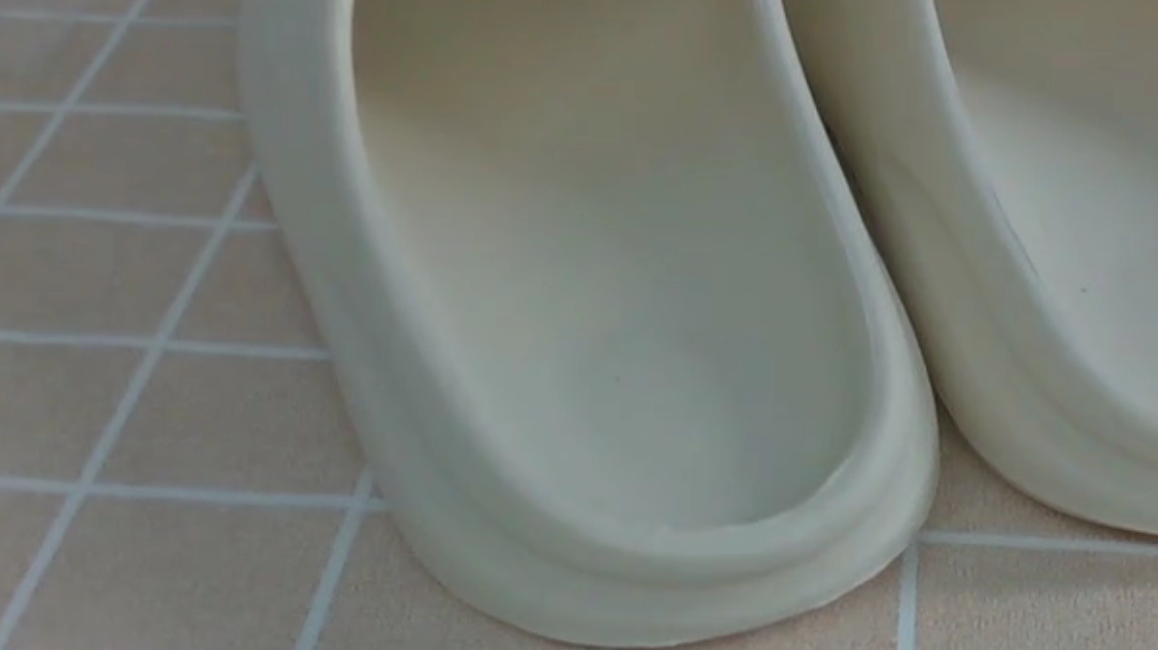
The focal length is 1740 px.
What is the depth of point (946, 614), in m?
0.29
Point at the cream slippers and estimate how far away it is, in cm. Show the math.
Pixel: (825, 191)
Edge pixels: (315, 309), (826, 138)
Size in pixels = sqrt((826 - 315)**2 + (309 - 138)**2) = 539 px
Actual size ~ 9.6 cm
Distance from the camera = focal length * actual size / size in pixels = 1740 * 9.6 / 539 = 31.0 cm
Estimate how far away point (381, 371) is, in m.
0.30
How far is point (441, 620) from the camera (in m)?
0.29
